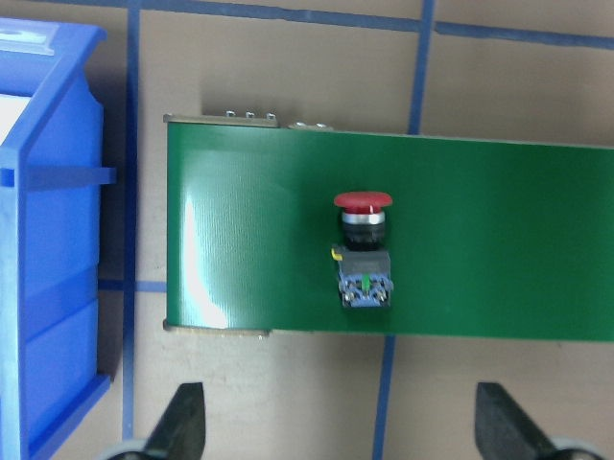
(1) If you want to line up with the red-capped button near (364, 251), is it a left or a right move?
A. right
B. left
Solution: A
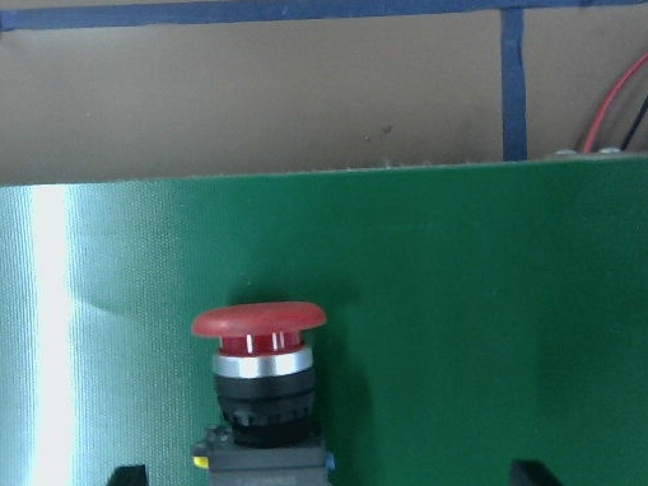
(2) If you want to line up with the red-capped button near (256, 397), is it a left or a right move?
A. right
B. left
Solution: B
